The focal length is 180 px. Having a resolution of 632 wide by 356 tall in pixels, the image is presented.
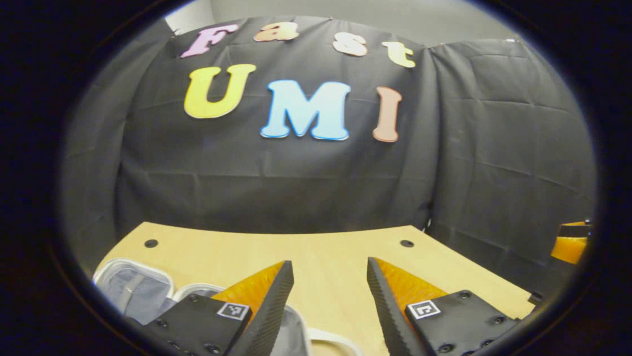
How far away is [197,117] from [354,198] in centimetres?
95.9

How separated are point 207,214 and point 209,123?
1.661ft

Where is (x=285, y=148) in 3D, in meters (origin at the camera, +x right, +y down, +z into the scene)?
(-0.143, -0.158, 0.823)

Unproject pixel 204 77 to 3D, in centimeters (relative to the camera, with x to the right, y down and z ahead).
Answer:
(-60.8, -61.6, 68.6)

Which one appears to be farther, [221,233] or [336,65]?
[336,65]

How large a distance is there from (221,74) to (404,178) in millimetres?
1216

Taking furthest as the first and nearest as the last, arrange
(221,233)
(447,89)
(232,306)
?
(447,89) > (221,233) > (232,306)

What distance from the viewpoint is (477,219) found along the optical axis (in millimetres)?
649

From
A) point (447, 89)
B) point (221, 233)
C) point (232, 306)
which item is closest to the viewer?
point (232, 306)

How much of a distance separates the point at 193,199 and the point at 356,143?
892 millimetres

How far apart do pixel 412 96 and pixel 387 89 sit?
0.19 metres

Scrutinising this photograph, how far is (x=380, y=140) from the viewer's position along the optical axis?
35.40 inches

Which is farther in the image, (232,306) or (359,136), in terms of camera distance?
(359,136)

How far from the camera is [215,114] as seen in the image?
74.1cm

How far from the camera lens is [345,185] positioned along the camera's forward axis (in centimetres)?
89.4

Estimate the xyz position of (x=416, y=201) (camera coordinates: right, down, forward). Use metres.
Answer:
(0.616, 0.162, 0.979)

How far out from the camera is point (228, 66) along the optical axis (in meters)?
0.71

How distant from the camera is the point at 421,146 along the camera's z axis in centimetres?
92.3

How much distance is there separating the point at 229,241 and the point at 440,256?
72.2cm

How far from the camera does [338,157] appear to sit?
867mm

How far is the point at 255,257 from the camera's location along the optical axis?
1.496 feet

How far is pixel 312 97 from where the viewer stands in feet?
2.67

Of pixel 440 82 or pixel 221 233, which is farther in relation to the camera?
pixel 440 82
